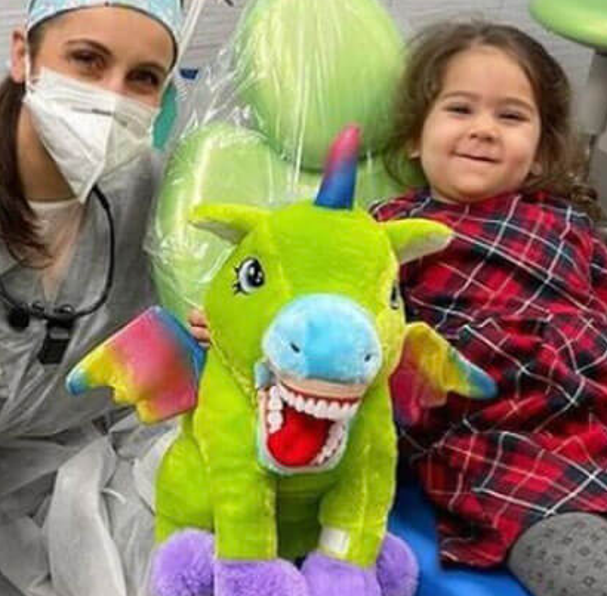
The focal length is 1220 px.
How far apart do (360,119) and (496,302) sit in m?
0.34

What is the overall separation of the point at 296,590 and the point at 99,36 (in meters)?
0.64

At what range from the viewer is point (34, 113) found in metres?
1.35

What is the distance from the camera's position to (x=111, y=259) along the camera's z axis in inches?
59.3

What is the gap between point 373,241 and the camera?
114 centimetres

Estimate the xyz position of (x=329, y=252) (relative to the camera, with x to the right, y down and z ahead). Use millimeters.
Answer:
(23, -41, 1105)

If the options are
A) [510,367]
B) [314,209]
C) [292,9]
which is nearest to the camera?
[314,209]

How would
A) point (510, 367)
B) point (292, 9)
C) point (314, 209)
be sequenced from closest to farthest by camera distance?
point (314, 209) < point (510, 367) < point (292, 9)

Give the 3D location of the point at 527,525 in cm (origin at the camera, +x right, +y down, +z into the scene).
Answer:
(23, 24, 127)

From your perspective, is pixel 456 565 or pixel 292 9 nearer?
pixel 456 565

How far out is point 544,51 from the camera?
5.24 feet

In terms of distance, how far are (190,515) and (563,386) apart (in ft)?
1.45

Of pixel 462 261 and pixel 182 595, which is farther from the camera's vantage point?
pixel 462 261

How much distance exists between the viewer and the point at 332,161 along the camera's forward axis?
115cm

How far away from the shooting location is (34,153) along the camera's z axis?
4.59 ft

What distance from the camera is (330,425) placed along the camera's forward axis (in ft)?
3.58

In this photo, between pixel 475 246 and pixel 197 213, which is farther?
pixel 475 246

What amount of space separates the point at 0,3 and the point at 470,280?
1600 mm

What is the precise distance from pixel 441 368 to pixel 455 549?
0.66 ft

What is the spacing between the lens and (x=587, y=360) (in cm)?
140

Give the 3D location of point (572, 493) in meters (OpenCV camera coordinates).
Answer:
(0.28, 0.20, 1.29)

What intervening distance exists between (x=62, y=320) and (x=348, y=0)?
0.60 meters

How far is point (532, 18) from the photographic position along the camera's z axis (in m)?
3.17
